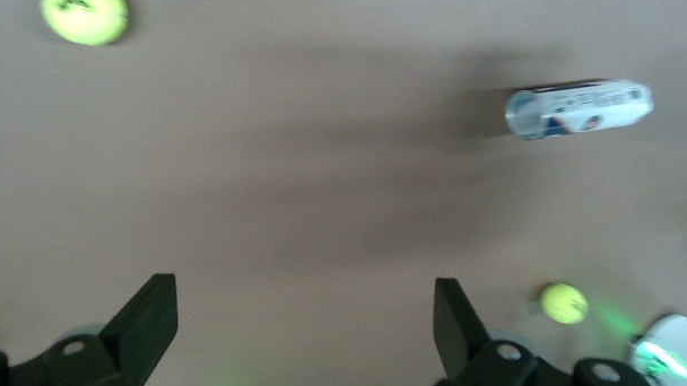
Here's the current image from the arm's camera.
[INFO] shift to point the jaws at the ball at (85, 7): Left: 22.4 centimeters, up: 16.2 centimeters.
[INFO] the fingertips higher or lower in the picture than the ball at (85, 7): Lower.
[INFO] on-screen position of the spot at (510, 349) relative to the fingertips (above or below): Below.
